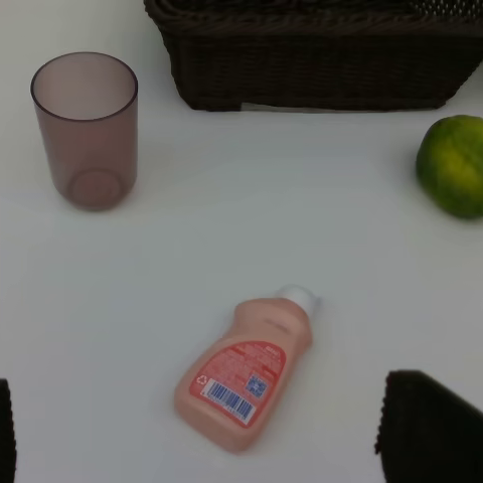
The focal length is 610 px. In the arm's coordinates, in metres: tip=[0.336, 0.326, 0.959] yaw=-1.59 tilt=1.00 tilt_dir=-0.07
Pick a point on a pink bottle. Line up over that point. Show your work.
Pink bottle: pixel (246, 372)
Spot straight below the gripper: below the picture
Error right in the picture ≈ 0.053 m
Error up in the picture ≈ 0.096 m
Picture right, in the arm's axes = (cos(yaw), sin(yaw)) = (cos(-1.59), sin(-1.59)) = (-0.019, -1.000)
Picture up, in the arm's axes = (-sin(yaw), cos(yaw)) = (1.000, -0.019)
Move = error right · picture right + error up · picture up = 0.053 · (-0.019, -1.000) + 0.096 · (1.000, -0.019) = (0.095, -0.055) m
Target = tip + move = (0.336, 0.326) + (0.095, -0.055) = (0.431, 0.271) m
Distance to move = √(0.095² + (-0.055)²) = 0.110 m
Lined up before moving (within 0.02 m)? 0.110 ≥ 0.02, so no
